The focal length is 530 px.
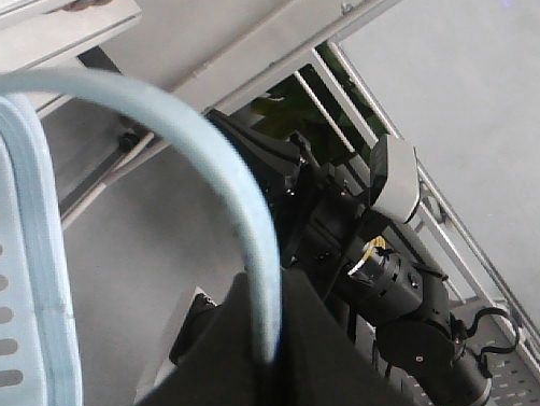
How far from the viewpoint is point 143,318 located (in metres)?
1.430

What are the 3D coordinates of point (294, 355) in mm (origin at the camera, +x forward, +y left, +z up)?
(87, -4, -25)

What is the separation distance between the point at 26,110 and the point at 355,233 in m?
0.229

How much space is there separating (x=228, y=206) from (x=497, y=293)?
127.8cm

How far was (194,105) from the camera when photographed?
5.162 feet

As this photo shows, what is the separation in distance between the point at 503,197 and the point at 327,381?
3.759 feet

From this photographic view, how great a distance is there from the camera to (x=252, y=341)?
8.8cm

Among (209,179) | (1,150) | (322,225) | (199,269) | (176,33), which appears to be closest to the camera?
(209,179)

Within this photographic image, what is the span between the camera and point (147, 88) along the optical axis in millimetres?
90

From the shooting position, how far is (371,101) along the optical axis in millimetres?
1072

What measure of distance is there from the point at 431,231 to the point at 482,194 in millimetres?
130

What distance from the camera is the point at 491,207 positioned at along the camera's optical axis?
1.133 metres

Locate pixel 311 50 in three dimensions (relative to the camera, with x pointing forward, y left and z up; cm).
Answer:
(106.3, -8.5, 31.1)

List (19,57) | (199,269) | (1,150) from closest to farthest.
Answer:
(1,150) → (19,57) → (199,269)

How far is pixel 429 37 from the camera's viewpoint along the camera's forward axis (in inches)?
39.48

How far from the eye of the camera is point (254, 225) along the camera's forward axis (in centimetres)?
9.2

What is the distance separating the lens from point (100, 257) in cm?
141.2

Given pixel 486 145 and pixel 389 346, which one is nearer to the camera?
pixel 389 346

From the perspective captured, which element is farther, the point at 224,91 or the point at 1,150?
the point at 224,91

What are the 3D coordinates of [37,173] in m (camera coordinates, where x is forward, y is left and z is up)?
(0.271, 0.118, 0.015)

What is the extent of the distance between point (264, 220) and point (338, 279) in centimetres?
30.6

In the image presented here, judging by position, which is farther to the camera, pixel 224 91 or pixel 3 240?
pixel 224 91

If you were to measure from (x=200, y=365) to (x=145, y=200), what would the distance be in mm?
1583
